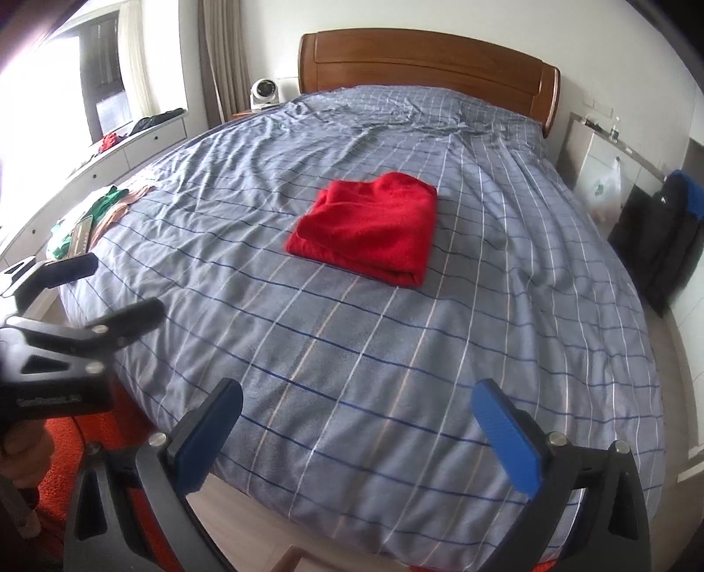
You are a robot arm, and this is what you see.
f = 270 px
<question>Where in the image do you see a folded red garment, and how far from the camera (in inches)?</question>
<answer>(x=367, y=226), 13.1 in</answer>
